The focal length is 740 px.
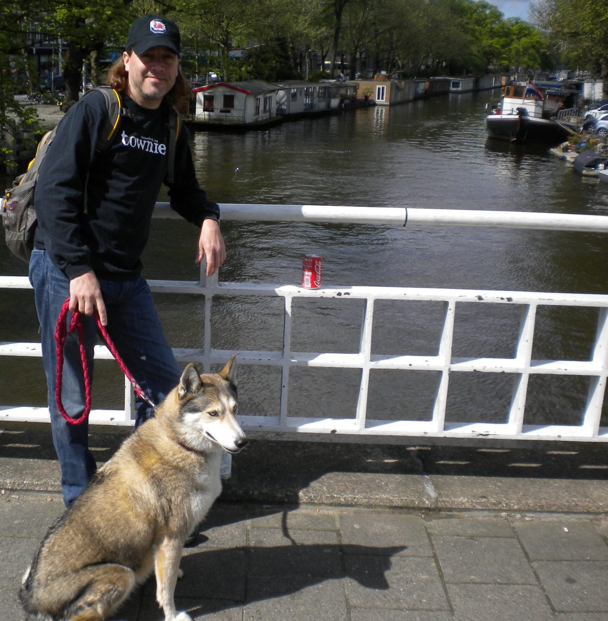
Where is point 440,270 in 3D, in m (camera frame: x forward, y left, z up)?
(13.36, -2.46, 0.73)

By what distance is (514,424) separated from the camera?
12.5ft

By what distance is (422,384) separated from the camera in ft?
25.6

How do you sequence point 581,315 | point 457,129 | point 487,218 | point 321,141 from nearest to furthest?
point 487,218, point 581,315, point 321,141, point 457,129

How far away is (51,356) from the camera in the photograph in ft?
9.98

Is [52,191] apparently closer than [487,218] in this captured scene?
Yes

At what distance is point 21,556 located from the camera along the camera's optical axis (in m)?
3.17

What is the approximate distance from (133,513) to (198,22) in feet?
131

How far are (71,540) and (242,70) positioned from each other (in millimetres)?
45972

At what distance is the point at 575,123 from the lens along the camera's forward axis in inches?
1650

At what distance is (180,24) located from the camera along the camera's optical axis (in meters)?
39.5

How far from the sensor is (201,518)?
2.94 m

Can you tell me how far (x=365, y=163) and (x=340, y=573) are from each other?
26673 mm

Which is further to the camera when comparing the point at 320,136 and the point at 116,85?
the point at 320,136

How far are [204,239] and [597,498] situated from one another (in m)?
2.34

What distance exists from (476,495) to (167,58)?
2.51m

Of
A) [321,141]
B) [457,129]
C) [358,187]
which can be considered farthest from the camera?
[457,129]

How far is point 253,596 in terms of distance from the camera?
3010 mm

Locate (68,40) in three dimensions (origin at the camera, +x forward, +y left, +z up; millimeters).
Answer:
(15312, 4862, 5579)

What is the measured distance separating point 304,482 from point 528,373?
1277 millimetres

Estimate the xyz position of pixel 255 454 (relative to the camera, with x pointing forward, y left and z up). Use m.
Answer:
(4.04, 0.26, -0.79)

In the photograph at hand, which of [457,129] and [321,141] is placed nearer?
[321,141]

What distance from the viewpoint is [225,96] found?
4016 cm
